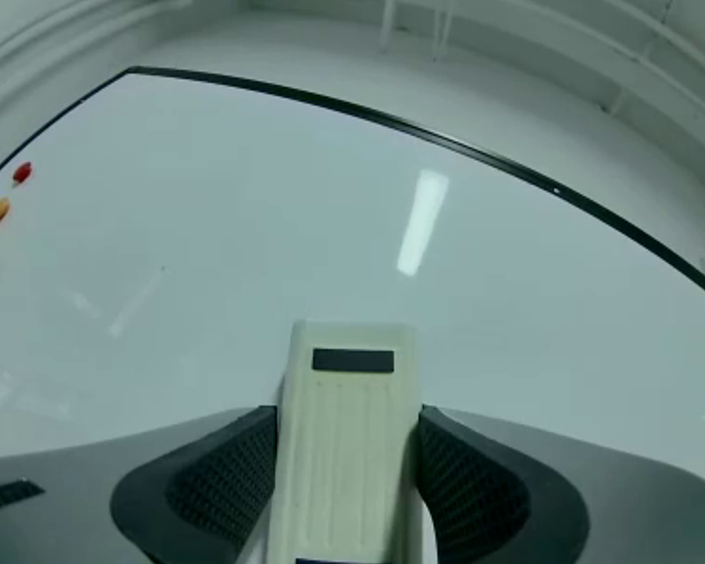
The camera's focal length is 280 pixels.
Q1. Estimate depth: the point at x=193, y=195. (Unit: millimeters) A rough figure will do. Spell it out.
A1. One hundred ninety-one millimetres.

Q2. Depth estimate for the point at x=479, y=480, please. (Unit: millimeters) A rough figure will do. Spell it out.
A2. Sixty-one millimetres.

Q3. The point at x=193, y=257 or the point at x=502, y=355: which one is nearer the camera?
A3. The point at x=502, y=355.

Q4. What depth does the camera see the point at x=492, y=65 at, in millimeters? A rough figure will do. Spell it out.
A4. One thousand two hundred fifty millimetres.

